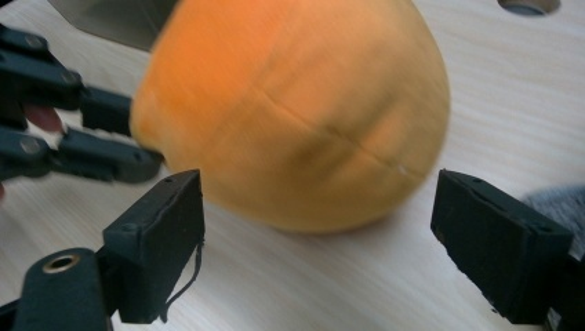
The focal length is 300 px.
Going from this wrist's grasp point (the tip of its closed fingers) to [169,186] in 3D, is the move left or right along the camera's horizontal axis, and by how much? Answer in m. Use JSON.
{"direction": "left", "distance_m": 0.042}

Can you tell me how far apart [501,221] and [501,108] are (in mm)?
185

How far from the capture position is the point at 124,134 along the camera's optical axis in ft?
0.497

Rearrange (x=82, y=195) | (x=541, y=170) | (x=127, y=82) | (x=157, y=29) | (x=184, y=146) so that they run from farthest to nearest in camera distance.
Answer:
(x=127, y=82)
(x=157, y=29)
(x=82, y=195)
(x=541, y=170)
(x=184, y=146)

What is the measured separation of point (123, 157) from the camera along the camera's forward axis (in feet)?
0.425

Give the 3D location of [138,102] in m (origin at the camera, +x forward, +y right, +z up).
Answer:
(0.137, -0.070, 0.029)

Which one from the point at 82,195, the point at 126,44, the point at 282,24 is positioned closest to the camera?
the point at 282,24

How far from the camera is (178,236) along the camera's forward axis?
0.255 feet

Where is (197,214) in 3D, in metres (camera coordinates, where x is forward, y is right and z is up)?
(0.090, -0.028, -0.015)

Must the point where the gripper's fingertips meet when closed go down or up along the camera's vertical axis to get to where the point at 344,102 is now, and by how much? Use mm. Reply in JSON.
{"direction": "up", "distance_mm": 29}

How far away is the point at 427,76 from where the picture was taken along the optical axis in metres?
0.126

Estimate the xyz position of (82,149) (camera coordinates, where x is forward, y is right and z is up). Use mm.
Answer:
(123, -87, 6)

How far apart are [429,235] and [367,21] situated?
0.405 ft

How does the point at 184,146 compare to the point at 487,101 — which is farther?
the point at 487,101

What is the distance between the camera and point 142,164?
0.432 ft

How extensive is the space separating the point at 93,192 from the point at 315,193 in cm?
17.8

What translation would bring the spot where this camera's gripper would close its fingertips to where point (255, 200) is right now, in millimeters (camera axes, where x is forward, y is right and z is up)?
(18, -24, -9)

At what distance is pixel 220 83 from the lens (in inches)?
4.31

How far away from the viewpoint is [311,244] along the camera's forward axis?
0.177m

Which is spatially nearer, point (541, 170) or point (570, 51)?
point (541, 170)

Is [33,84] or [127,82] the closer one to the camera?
[33,84]

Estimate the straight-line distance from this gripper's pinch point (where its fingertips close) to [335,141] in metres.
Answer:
0.017

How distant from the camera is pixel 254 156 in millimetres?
117

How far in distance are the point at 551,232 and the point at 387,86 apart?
0.230 ft

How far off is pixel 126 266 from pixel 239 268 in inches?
4.67

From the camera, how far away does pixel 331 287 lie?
16.3 centimetres
